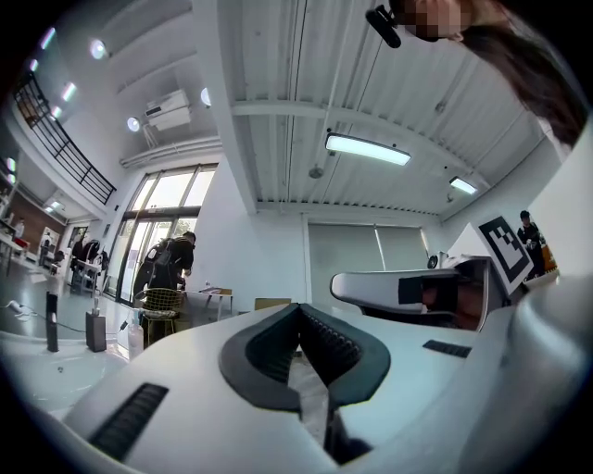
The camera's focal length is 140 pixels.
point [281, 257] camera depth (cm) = 254
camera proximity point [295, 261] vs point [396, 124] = point [396, 124]
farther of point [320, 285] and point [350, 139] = point [320, 285]
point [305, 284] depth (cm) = 240
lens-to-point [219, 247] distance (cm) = 249
